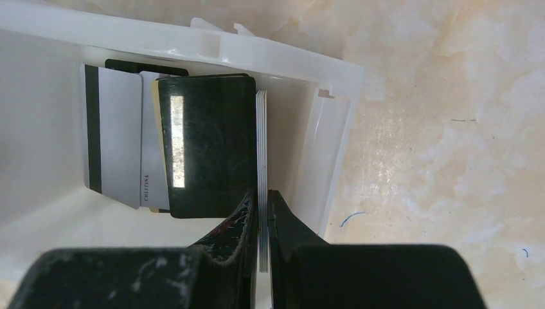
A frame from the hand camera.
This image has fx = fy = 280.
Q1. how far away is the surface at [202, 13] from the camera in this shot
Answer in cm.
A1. 16.0 centimetres.

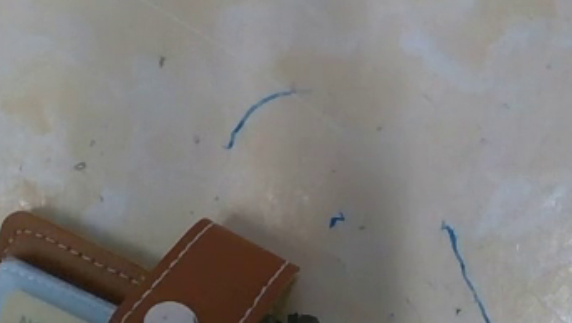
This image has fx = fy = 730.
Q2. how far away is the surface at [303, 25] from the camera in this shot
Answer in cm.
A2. 15.2 centimetres.

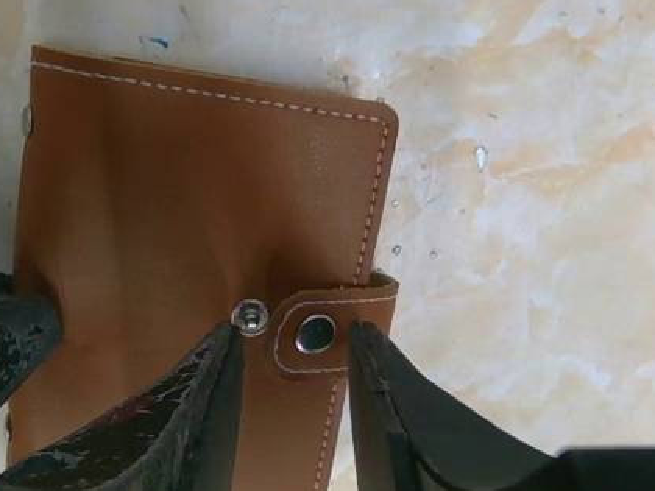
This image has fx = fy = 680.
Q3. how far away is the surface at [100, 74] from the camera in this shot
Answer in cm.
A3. 14.1 centimetres.

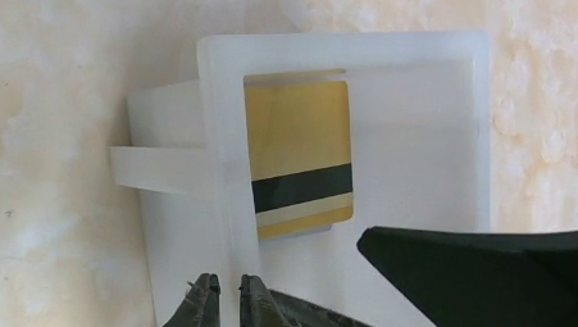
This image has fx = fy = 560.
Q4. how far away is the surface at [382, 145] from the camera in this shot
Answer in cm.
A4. 24.5 centimetres.

